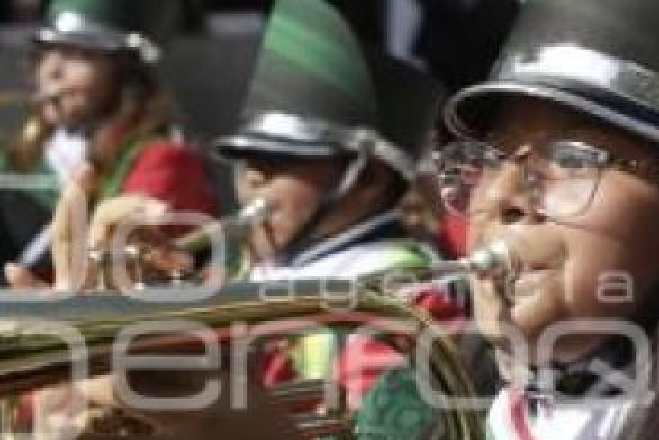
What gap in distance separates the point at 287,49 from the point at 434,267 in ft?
12.8

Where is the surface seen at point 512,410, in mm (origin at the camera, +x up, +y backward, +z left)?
(-157, -3763, -152)

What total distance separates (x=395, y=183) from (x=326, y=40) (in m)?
0.36

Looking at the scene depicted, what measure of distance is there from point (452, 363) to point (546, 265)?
157 mm

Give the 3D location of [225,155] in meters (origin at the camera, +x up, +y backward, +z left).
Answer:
(0.10, -7.38, 0.17)

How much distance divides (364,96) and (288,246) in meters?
0.42

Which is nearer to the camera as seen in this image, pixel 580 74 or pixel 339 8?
pixel 580 74

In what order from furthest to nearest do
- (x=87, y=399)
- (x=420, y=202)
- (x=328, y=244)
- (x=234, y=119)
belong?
1. (x=234, y=119)
2. (x=420, y=202)
3. (x=328, y=244)
4. (x=87, y=399)

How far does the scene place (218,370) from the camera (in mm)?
3269

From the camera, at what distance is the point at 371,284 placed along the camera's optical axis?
3.62 meters

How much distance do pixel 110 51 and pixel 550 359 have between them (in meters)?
6.52

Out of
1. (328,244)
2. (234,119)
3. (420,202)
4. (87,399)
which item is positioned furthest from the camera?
(234,119)

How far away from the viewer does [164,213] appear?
5.30m

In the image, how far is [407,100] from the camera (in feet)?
24.5

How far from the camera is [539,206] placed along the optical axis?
348 centimetres

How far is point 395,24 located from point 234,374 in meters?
12.5

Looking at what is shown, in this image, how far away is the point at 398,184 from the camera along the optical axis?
23.9 feet

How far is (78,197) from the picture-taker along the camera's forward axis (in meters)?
4.15

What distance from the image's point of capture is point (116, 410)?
3.21 meters

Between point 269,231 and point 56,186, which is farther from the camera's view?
point 56,186

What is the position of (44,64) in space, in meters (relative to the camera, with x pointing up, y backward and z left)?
(0.35, -10.23, 0.64)

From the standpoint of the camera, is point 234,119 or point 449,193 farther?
point 234,119

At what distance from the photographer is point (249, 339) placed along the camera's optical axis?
3296 millimetres
